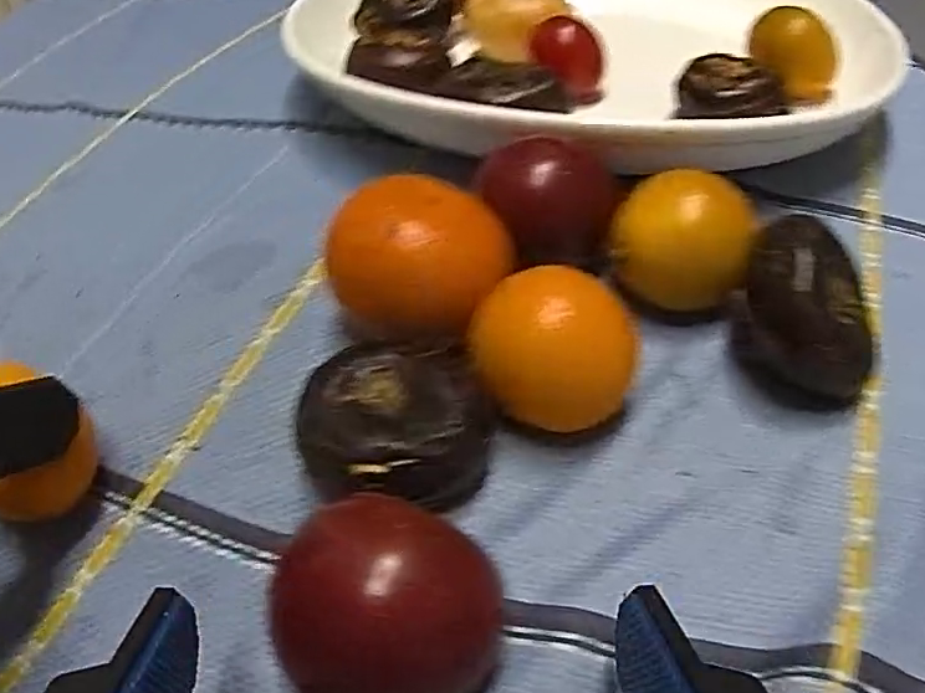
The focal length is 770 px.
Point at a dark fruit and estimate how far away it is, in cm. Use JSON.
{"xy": [387, 602], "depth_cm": 11.3}
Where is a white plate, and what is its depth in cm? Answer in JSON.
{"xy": [663, 3], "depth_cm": 33.2}
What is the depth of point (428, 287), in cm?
17.0
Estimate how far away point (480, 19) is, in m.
0.273
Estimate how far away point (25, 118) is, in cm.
35.4
